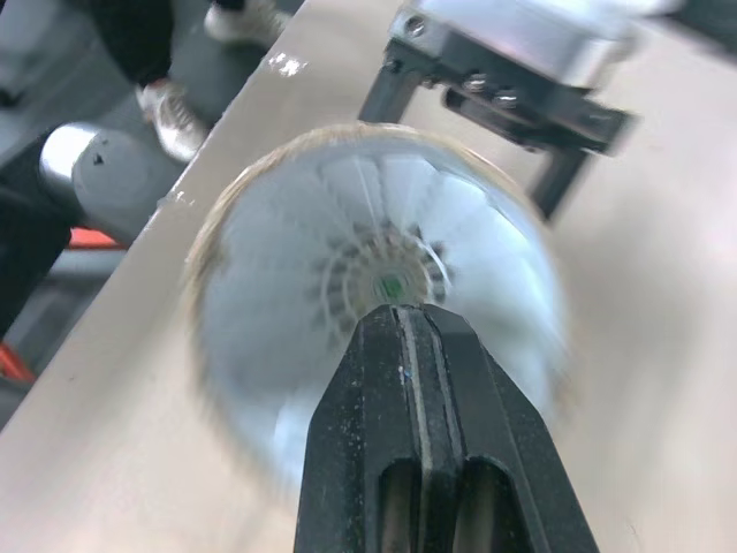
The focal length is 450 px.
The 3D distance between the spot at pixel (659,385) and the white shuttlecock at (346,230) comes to 0.17 meters.
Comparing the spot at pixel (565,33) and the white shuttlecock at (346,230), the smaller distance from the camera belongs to the spot at pixel (565,33).
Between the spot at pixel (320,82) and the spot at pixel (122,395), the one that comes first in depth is the spot at pixel (122,395).
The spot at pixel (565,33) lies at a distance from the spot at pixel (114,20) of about 0.98 meters.
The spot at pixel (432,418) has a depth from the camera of 0.06 meters.
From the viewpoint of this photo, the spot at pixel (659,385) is 0.21 meters away.
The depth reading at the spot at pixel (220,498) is 0.18 meters.
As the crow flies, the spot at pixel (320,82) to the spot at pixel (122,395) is 0.18 meters.
